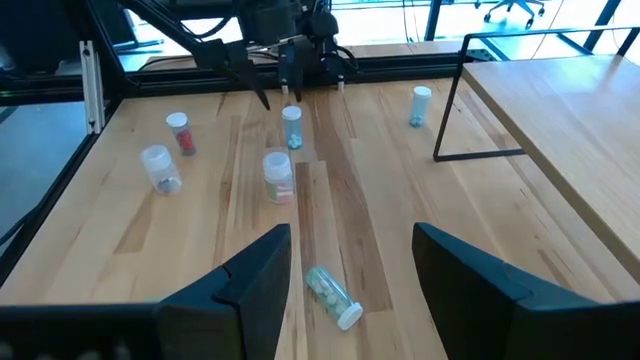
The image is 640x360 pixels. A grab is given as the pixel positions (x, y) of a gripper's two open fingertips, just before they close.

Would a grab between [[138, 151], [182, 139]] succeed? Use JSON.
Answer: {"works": false, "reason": "finger_hits_object"}

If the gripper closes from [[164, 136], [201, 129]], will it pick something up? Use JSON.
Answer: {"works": true}

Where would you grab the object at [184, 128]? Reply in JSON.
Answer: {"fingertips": [[165, 141], [199, 131]]}

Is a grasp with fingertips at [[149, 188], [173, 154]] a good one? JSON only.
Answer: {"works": true}

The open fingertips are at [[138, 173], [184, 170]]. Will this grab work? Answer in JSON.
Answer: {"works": true}

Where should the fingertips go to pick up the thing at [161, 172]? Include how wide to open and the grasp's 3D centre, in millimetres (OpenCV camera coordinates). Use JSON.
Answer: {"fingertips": [[140, 179], [182, 162]], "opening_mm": 53, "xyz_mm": [-210, -13, 411]}

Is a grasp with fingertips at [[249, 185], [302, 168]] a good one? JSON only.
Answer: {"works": true}

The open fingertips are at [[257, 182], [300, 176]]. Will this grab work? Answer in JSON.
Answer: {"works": true}

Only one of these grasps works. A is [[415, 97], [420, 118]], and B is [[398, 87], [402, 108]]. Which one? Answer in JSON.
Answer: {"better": "A", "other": "slips"}

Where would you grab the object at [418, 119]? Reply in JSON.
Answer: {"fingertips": [[405, 111], [431, 103]]}

